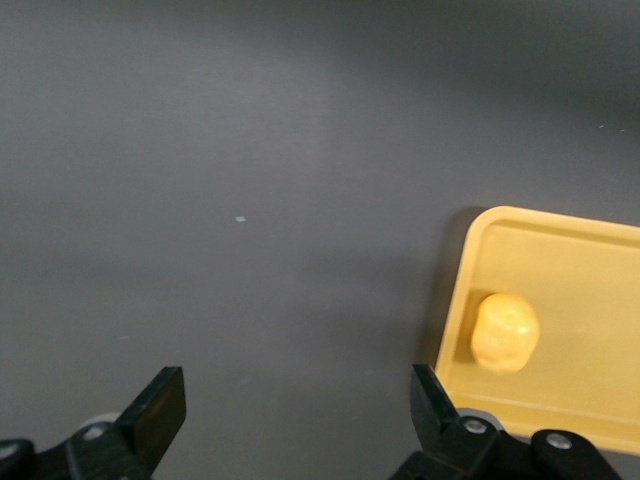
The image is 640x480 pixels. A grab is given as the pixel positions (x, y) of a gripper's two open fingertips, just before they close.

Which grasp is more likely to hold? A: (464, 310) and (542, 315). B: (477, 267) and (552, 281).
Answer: A

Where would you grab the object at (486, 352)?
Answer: [[462, 339], [534, 308]]

